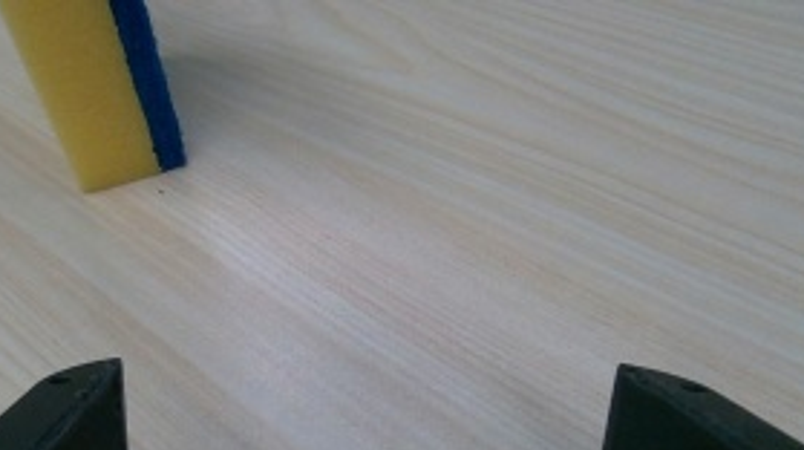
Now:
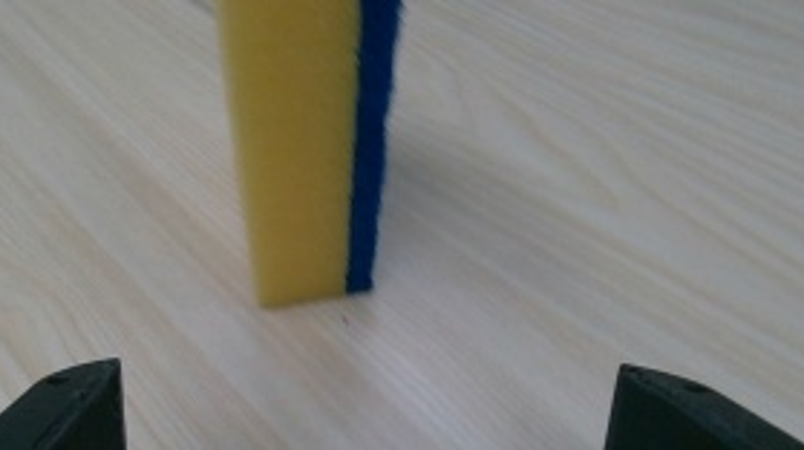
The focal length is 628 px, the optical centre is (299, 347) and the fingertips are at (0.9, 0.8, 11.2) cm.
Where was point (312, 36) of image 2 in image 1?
out of view
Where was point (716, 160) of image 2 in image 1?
[499, 21]
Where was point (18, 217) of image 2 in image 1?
out of view
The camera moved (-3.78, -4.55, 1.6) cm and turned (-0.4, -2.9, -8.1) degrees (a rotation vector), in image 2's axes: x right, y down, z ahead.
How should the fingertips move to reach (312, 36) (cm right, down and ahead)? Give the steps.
Same point in image 1: out of view, so can't triangulate
Depth ≈ 11.8 cm
Right of the camera = (x − centre x) × depth / focal length = (312 − 299) × 11.8 / 628 = 0.2 cm
Down from the camera = (y − centre y) × depth / focal length = (36 − 347) × 11.8 / 628 = -5.8 cm
From the fingertips = (right, down, depth) − fingertips = (0.2, -5.8, 11.8) − (0.9, 0.8, 11.2) = (-0.7, -6.6, 0.6) cm
Between the fingers? no
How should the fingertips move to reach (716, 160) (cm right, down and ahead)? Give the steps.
Same point in image 1: (499, 21)
Lens distortion: small
With the camera's turn undone = (499, 21) rotated by (0.4, 2.9, 8.1) degrees = (581, 43)
Shift in x = 581 − 716 = -135 px
Pixels from centre = 581 − 299 = 282 px
Depth = (focal length × move right − pixels from centre × move ahead) / shift = (628 × (-3.78) − 282 × 1.6) / (-135) = (-2373.84 − 451.2) / (-135) = -2825.04 / (-135) = 20.9 cm
Right of the camera = (x − centre x) × depth / focal length = (716 − 299) × 20.9 / 628 = 13.9 cm
Down from the camera = (y − centre y) × depth / focal length = (160 − 347) × 20.9 / 628 = -6.2 cm
From the fingertips = (right, down, depth) − fingertips = (13.9, -6.2, 20.9) − (0.9, 0.8, 11.2) = (13.0, -7.0, 9.7) cm
Between the fingers? no
